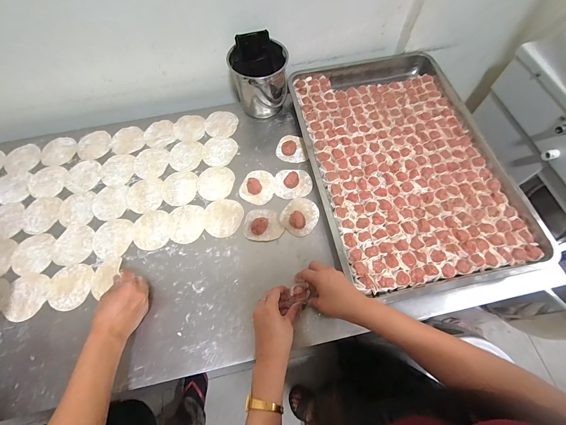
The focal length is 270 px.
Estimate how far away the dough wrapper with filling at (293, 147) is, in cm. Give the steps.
Endpoints: (275, 152), (306, 152)
Actual size ≈ 7.4 cm
Apparent size = 306 - 275 = 31 px
Depth = focal length * actual size / apparent size = 270 * 7.4 / 31 = 64.5 cm
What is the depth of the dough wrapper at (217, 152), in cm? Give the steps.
Endpoints: (202, 151), (237, 151)
Actual size ≈ 8.6 cm
Apparent size = 237 - 202 = 35 px
Depth = focal length * actual size / apparent size = 270 * 8.6 / 35 = 66.3 cm
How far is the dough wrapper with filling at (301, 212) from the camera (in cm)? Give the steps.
Endpoints: (313, 201), (288, 231)
Actual size ≈ 8.1 cm
Apparent size = sqrt((313 - 288)^2 + (231 - 201)^2) = 39 px
Depth = focal length * actual size / apparent size = 270 * 8.1 / 39 = 56.1 cm
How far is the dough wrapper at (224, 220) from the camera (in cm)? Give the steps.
Endpoints: (204, 216), (243, 216)
Actual size ≈ 8.4 cm
Apparent size = 243 - 204 = 39 px
Depth = focal length * actual size / apparent size = 270 * 8.4 / 39 = 58.2 cm
